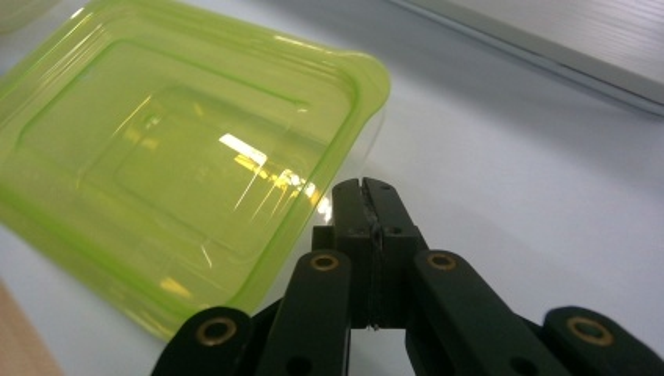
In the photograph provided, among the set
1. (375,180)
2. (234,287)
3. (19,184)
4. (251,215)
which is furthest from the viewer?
(19,184)

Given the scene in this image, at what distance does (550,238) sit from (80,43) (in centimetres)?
29.2

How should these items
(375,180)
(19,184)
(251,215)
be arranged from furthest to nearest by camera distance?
(19,184), (251,215), (375,180)

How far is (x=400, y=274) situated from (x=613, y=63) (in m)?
0.156

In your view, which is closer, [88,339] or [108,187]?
[88,339]

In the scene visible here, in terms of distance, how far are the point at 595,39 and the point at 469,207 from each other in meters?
0.103

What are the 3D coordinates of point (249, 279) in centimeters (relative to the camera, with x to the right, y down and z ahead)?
(-3.3, 3.8, 14.0)

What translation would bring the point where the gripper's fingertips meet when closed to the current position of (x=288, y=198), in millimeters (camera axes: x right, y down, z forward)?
(-29, -1, 50)

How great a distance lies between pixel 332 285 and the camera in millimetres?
64

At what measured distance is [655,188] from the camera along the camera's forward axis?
0.143 meters

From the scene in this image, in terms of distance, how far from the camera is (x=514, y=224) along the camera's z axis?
0.474 feet

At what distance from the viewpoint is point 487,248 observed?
0.465 ft

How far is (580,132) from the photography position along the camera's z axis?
158mm

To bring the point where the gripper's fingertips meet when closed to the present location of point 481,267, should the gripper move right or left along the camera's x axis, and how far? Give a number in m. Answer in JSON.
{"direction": "right", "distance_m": 0.053}

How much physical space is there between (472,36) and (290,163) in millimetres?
123

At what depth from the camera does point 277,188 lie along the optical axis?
16.4 centimetres

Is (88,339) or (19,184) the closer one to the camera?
(88,339)

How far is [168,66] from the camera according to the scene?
0.204 metres

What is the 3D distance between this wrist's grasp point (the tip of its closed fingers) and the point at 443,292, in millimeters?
54

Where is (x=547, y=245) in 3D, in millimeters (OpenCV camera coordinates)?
(89, 24, 139)

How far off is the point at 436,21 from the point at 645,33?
97 mm

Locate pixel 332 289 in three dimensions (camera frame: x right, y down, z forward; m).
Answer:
(0.000, 0.019, 0.063)

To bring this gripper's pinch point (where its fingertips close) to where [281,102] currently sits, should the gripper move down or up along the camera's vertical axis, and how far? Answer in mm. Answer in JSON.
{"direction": "up", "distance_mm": 53}

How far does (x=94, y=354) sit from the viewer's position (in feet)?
0.469

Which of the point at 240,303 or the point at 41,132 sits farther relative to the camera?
the point at 41,132

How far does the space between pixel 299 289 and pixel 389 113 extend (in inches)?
5.17

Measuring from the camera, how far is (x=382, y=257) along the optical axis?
0.255 ft
